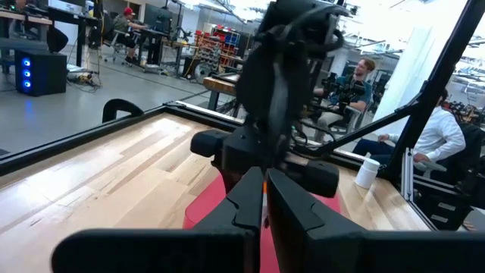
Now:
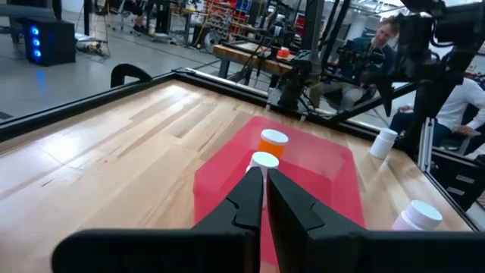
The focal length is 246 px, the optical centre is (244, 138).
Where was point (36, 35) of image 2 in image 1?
[28, 66]
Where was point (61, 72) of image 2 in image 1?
[50, 102]
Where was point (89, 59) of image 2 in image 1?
[80, 89]
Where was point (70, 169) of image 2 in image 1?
[59, 207]
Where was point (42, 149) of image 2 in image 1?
[32, 186]
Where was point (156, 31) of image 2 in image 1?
[147, 62]
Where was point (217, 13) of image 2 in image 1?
[207, 46]
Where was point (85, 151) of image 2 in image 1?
[75, 188]
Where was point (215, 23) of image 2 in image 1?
[205, 55]
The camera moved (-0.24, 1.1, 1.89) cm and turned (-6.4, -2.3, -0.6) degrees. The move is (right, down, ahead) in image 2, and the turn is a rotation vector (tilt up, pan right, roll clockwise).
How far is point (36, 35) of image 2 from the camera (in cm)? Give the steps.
Match in image 1: (28, 66)
Lens distortion: small
Corrected for the turn = (28, 66) rotated by (6.4, 2.3, 0.6) degrees = (38, 36)
Parallax in x = 38 - 36 = 2 px, too small to triangulate
Depth ≈ 262.5 cm
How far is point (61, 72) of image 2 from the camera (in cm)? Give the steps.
Match in image 1: (50, 102)
Lens distortion: small
Corrected for the turn = (50, 102) rotated by (6.4, 2.3, 0.6) degrees = (62, 73)
Parallax in x = 62 - 61 = 1 px, too small to triangulate
Depth ≈ 267.9 cm
